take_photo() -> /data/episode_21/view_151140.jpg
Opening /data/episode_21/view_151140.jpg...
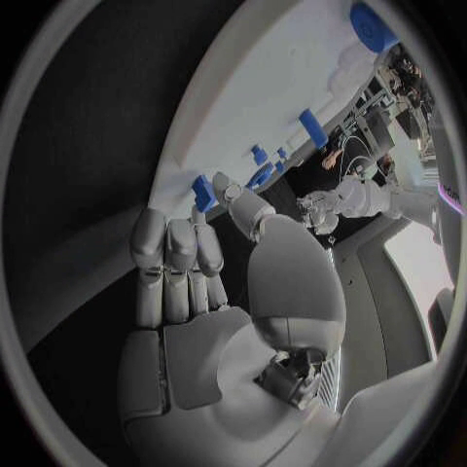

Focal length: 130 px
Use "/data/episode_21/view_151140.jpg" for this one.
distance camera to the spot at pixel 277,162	312 mm
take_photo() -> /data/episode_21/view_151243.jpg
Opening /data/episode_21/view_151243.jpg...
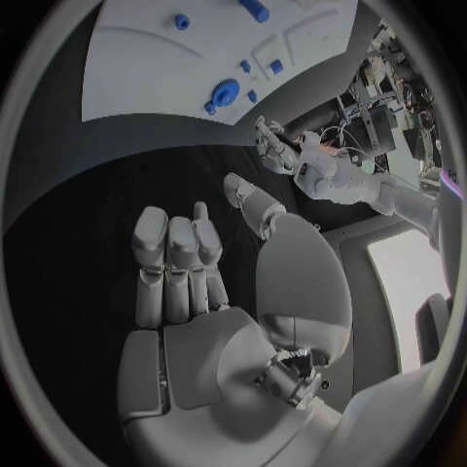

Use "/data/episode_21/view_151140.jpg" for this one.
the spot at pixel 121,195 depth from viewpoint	70 mm
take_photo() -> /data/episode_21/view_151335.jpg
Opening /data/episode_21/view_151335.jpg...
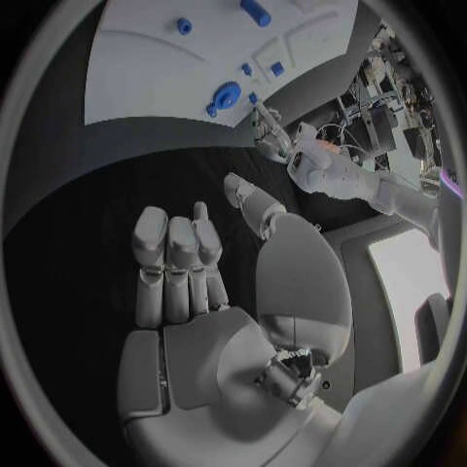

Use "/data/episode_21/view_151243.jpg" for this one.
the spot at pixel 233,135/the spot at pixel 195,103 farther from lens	the spot at pixel 233,135
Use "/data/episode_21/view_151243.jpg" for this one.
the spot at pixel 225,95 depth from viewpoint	202 mm
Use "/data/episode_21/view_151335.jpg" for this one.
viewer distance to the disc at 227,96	204 mm
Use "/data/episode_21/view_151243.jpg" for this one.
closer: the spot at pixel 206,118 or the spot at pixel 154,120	the spot at pixel 154,120
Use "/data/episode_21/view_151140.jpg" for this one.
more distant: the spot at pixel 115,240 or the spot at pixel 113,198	the spot at pixel 115,240
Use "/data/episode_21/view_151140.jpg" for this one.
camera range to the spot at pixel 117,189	63 mm
